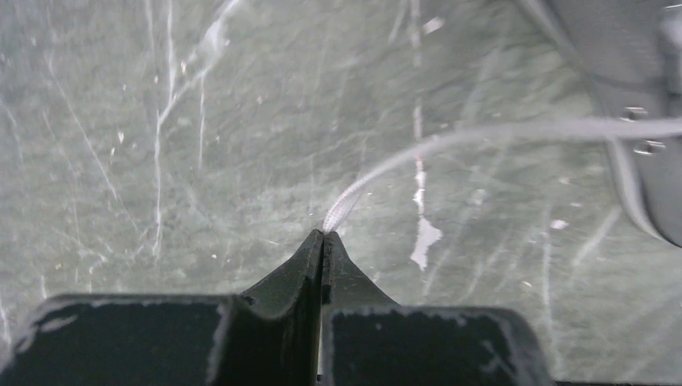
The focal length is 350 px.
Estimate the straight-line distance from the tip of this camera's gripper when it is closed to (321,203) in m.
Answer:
0.08

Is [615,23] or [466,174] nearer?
[615,23]

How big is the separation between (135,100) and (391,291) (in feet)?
0.69

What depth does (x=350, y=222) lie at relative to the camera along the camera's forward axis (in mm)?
231

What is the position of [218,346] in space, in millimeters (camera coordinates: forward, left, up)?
(32, 11, -14)

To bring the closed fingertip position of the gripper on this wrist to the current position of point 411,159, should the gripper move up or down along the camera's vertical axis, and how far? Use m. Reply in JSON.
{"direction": "up", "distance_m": 0.039}

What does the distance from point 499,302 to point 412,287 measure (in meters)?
0.06

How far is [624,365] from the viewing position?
24.7 cm

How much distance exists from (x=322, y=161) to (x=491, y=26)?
0.12 metres

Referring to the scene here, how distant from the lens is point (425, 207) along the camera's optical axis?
22.1 centimetres

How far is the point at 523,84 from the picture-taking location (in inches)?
7.35

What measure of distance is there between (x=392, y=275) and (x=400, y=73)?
0.437ft

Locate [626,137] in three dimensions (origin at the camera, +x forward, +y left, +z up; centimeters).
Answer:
(15.7, -13.1, 2.6)

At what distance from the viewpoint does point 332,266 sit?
0.330ft

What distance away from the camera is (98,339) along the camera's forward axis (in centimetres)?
3.2

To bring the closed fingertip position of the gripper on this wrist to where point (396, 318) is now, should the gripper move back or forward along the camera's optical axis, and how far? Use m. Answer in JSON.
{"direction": "back", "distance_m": 0.116}

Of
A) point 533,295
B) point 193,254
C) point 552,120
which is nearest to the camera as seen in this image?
point 552,120

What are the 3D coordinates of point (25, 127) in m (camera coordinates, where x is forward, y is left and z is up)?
(0.234, 0.214, 0.046)

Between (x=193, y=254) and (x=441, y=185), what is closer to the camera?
(x=441, y=185)

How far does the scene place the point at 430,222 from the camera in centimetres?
22.4

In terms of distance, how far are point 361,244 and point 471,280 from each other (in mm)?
79

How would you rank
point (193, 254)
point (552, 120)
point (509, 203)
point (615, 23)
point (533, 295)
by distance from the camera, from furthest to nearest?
point (193, 254)
point (533, 295)
point (509, 203)
point (552, 120)
point (615, 23)

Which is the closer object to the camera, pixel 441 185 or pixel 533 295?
pixel 441 185

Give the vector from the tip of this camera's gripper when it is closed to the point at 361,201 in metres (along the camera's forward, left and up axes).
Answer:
(0.075, -0.020, 0.013)

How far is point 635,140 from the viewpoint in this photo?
0.15 meters

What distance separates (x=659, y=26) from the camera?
13.0 centimetres

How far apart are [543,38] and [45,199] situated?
0.34m
